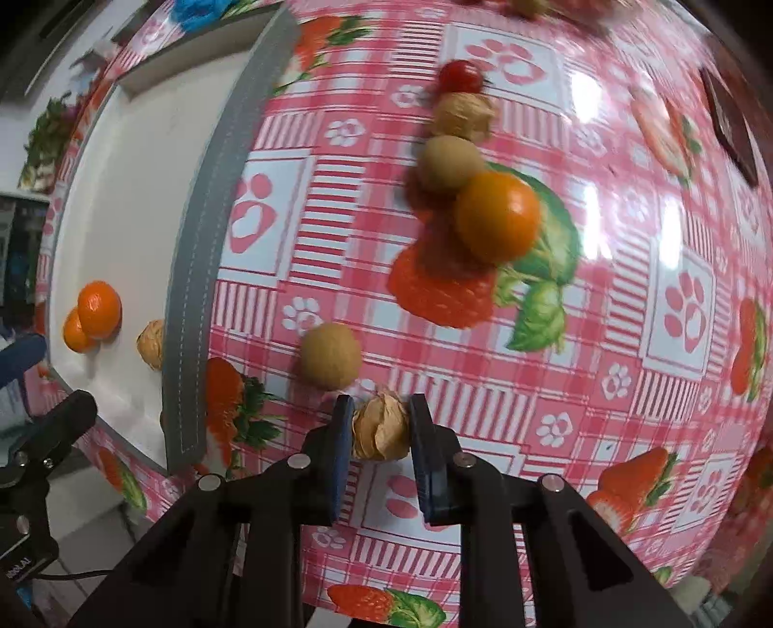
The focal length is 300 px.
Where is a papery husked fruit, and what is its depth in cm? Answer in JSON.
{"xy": [380, 425], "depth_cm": 11.1}
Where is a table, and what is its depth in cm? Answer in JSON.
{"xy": [628, 338], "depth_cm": 12.5}
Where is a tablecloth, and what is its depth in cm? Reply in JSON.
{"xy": [628, 300], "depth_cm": 12.4}
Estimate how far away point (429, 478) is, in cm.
7.3
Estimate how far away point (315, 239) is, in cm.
15.0
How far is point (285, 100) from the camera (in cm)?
14.6
